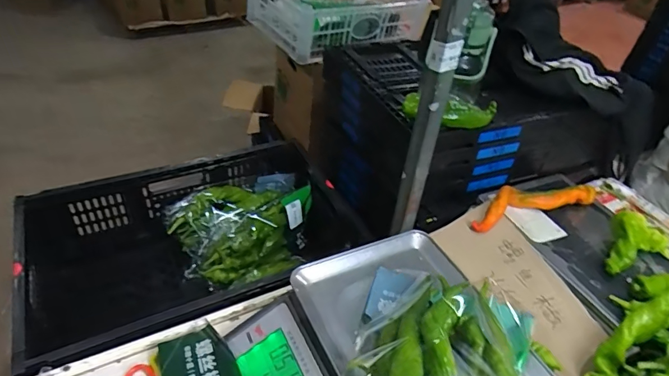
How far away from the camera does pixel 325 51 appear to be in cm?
104.6

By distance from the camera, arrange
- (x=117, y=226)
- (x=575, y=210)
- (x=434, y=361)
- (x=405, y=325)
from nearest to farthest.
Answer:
(x=434, y=361)
(x=405, y=325)
(x=575, y=210)
(x=117, y=226)

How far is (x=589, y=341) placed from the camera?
64.2cm

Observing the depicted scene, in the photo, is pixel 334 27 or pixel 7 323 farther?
pixel 7 323

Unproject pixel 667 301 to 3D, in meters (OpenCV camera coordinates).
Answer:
(0.439, 0.150, 0.581)

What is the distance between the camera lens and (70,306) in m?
0.95

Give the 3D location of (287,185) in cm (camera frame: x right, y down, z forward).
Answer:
(-11.9, -0.6, 110.3)

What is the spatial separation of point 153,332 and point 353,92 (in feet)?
1.96

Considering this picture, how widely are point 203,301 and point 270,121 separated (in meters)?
0.81

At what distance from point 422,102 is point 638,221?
1.304ft

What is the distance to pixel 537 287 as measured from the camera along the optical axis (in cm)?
69.8

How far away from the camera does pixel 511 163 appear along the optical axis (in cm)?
87.2

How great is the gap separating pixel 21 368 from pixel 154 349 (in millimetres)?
171

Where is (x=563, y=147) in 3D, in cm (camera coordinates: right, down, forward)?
(48.4, -8.5, 93.1)

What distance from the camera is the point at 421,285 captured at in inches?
22.71

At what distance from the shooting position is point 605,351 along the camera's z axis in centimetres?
59.4

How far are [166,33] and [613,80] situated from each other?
7.852 feet

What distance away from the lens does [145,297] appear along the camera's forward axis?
96.9 cm

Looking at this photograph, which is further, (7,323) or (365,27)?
(7,323)

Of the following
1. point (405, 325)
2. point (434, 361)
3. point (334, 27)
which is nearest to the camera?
point (434, 361)

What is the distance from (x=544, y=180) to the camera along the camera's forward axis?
925mm

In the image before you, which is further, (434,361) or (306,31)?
(306,31)

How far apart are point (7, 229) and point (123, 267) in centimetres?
85.8
